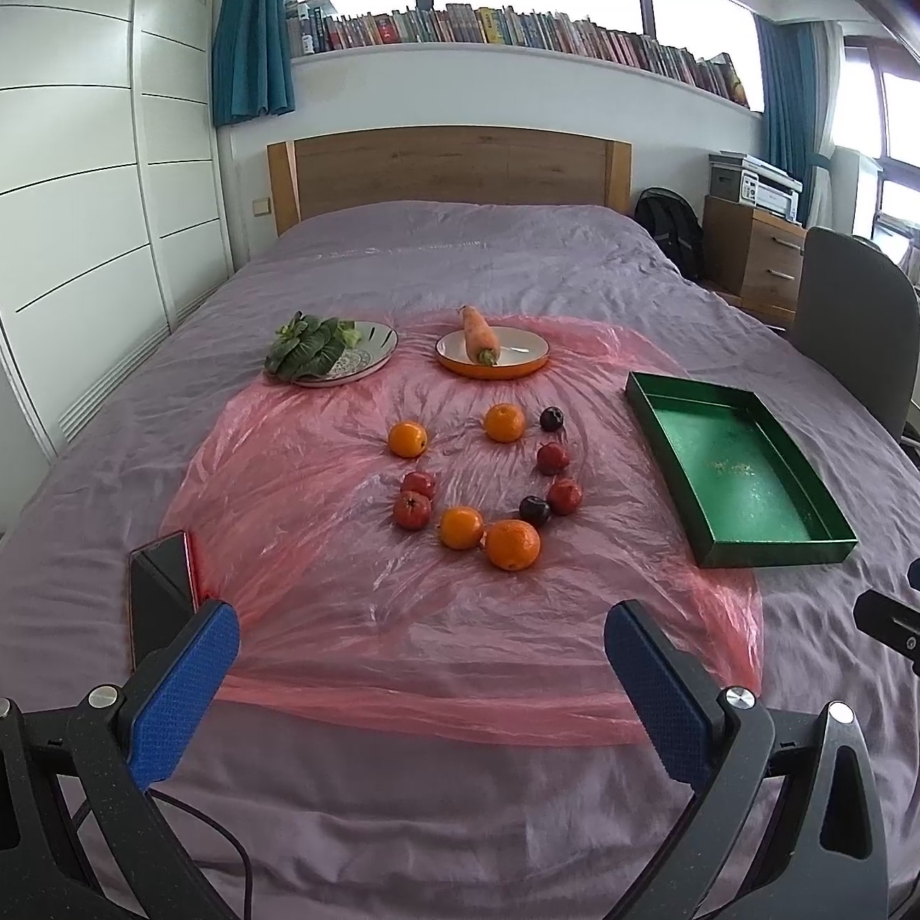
Question: The biggest orange at 512,541: how wide, in cm? Number only.
Answer: 4.6

Question: I need to know which is nearer the camera, the pink plastic sheet or the carrot.
Answer: pink plastic sheet

Question: When you look at this photo, can you tell me which of the two, the orange-rimmed plate at 523,356 or the biggest orange at 512,541, is positioned farther away from the camera that took it?
Answer: orange-rimmed plate

Question: The patterned plate at 381,333 is how far from the camera, in cm? Number only.
Answer: 68.9

